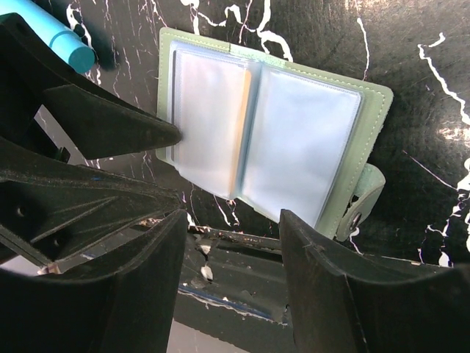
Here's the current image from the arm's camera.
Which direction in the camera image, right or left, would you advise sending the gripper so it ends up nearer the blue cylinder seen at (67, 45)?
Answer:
left
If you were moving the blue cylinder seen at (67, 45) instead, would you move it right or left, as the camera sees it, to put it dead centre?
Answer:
right
